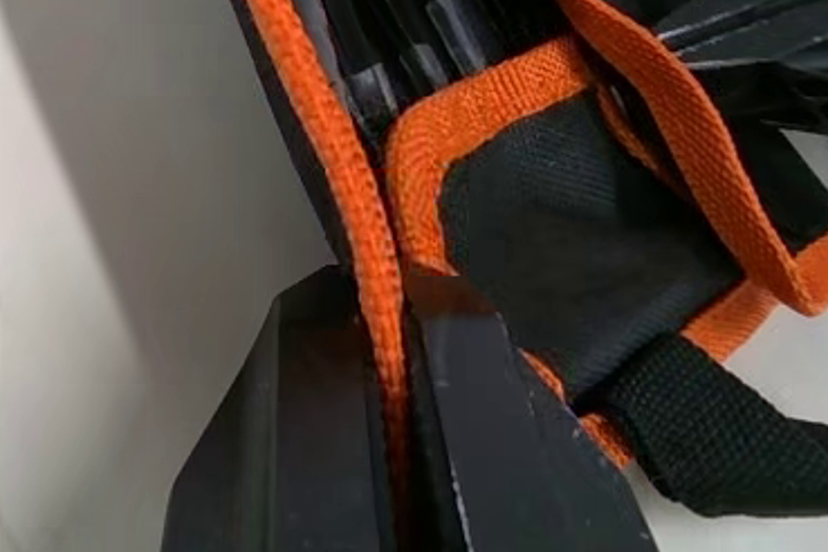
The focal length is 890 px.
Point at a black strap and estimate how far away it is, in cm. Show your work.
Position in the image: (716, 449)
Endpoints: (704, 511), (764, 401)
Apparent span = √((764 − 704)² + (511 − 401)²) = 125 px
Physical span ≈ 1.8 cm
Distance from the camera = focal length × physical span / apparent span = 890 × 1.8 / 125 = 12.8 cm
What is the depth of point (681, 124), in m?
0.152
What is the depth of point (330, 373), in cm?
7.2
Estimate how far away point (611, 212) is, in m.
0.146
